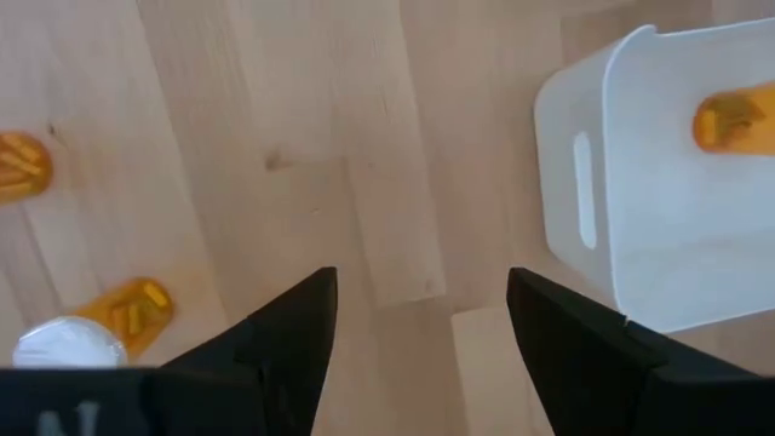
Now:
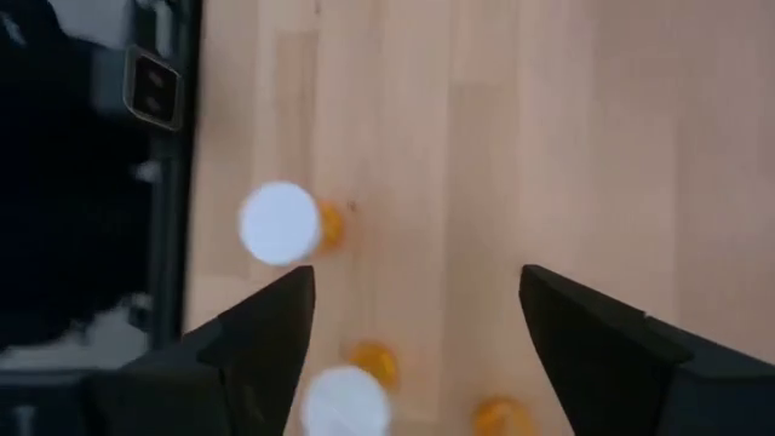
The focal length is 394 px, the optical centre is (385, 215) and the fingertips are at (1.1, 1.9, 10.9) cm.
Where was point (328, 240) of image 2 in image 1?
[30, 178]
